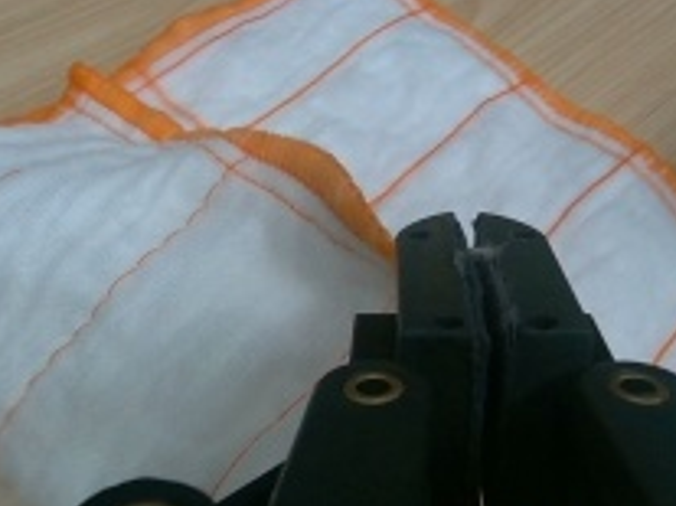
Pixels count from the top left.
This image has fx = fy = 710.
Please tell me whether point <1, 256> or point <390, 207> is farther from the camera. Point <390, 207>.
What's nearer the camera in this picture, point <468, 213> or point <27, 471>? Point <27, 471>.
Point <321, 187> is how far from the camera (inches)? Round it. Around 7 in.
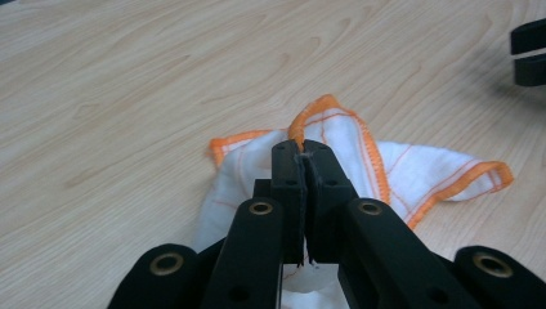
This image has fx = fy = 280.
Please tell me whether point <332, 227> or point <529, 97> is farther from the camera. Point <529, 97>.
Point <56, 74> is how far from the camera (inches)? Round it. Around 10 in.
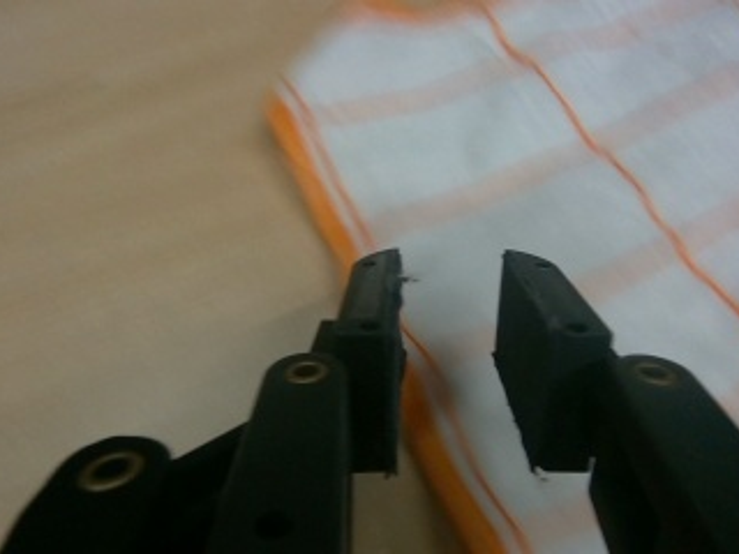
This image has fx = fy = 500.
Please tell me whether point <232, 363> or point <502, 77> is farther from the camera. Point <502, 77>.
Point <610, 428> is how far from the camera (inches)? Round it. Around 3 in.
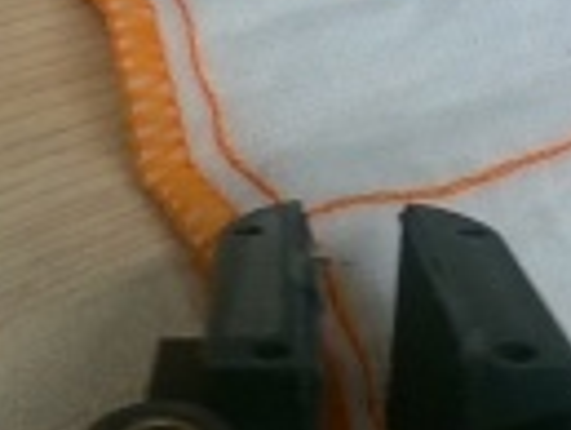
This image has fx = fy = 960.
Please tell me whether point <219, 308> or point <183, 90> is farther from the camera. Point <183, 90>.
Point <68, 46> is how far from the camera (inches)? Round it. Around 5 in.
